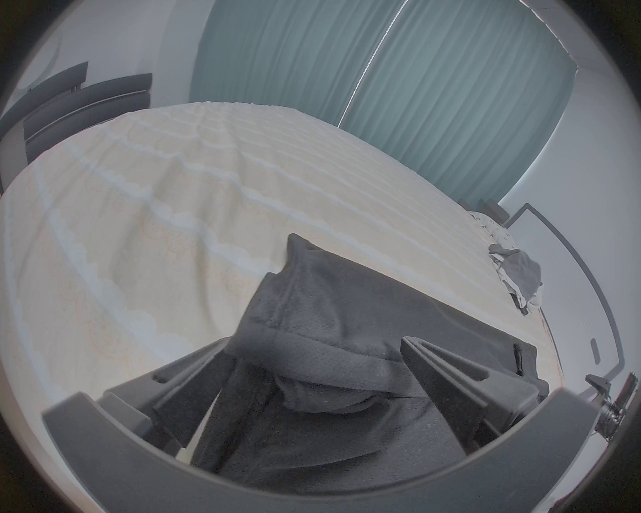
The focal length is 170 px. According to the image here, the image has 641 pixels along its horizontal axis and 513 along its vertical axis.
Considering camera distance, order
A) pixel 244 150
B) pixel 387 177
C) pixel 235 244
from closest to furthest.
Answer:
1. pixel 235 244
2. pixel 244 150
3. pixel 387 177

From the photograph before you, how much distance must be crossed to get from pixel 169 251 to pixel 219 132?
11.17 inches

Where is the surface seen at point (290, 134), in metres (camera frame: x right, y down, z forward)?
(-0.078, -0.321, 0.393)

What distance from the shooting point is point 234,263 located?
0.373ft

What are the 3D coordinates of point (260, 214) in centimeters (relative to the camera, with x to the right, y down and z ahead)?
(-5.5, -3.9, 15.5)

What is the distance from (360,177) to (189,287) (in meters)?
0.363

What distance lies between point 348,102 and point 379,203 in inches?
54.03

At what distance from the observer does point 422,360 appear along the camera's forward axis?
0.069 m

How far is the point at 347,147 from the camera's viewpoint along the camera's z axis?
21.58 inches

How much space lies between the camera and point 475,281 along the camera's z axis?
28.5 cm

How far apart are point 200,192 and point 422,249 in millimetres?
299

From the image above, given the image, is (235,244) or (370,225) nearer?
(235,244)

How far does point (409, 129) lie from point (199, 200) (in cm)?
159.8

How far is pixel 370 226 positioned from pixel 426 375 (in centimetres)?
18.8

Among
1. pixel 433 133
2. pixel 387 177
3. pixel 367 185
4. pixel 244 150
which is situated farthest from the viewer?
pixel 433 133

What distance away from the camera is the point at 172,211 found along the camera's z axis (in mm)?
113

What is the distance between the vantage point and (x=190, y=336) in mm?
73

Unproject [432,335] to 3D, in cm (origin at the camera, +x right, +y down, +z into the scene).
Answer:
(9.9, 7.0, 12.8)

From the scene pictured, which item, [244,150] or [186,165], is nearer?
[186,165]

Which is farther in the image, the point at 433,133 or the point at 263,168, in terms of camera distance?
the point at 433,133

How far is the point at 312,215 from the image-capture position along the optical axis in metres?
0.186

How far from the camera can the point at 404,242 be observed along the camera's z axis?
0.236 metres

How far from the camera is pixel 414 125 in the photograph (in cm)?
106.3
